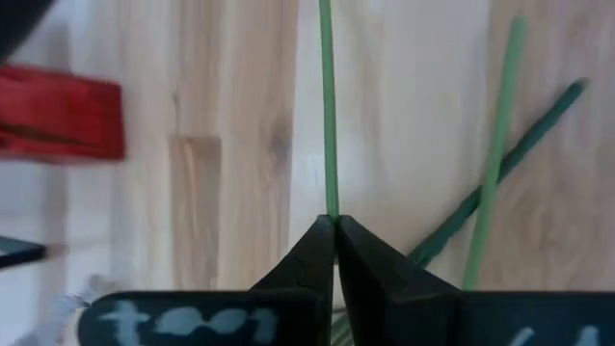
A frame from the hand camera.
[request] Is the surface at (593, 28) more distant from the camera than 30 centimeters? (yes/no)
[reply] no
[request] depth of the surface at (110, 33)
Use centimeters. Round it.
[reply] Around 21 centimeters.
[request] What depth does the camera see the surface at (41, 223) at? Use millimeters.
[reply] I'd estimate 236 millimeters.
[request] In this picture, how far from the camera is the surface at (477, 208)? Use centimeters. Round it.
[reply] It's roughly 13 centimeters from the lens.
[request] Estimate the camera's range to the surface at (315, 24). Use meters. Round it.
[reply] About 0.16 meters.
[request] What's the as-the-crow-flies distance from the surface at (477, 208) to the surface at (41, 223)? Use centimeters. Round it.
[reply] roughly 30 centimeters
